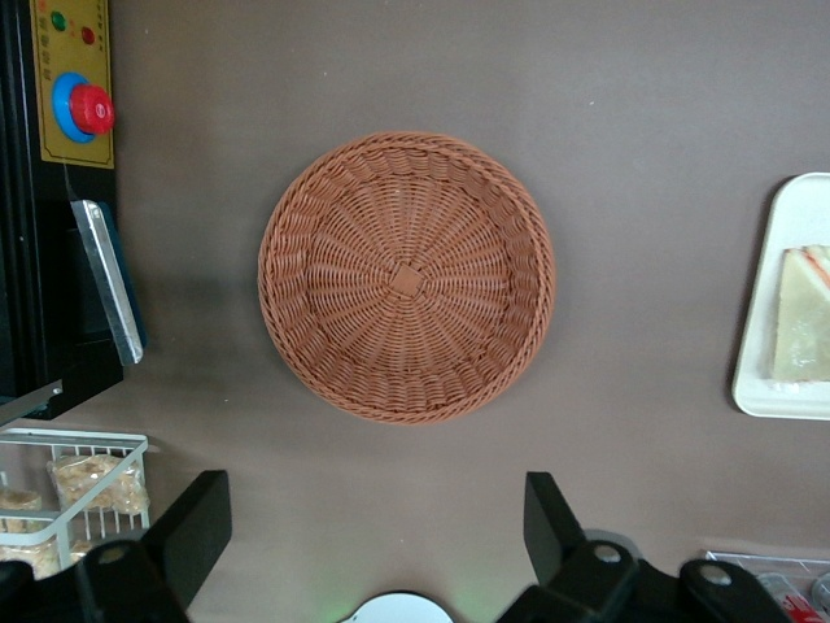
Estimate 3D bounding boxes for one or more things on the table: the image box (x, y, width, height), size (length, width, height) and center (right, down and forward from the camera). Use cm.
round wicker basket: [258, 132, 297, 292], [28.2, 28.1, 5.8], [-0.8, -3.1, 52.3] cm

